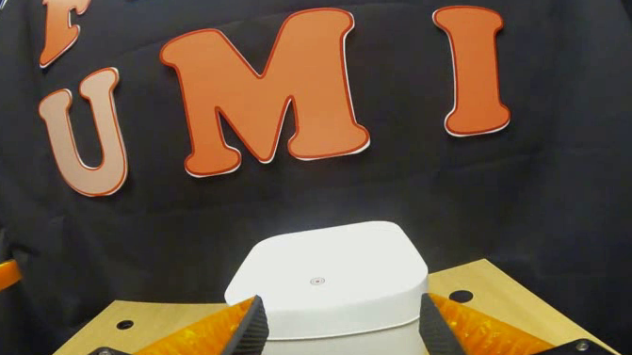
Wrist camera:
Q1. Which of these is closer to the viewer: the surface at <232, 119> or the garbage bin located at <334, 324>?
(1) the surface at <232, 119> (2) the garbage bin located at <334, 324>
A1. 2

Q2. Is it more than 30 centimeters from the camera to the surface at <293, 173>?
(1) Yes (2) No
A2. 1

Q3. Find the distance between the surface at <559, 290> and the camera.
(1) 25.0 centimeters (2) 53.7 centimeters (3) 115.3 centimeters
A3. 2

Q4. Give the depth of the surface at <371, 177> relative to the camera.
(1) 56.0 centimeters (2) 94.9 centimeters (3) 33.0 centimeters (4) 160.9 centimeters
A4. 1

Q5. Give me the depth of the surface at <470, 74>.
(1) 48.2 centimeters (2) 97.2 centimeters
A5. 1

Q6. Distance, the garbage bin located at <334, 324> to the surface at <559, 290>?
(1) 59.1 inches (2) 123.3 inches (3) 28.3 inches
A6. 3

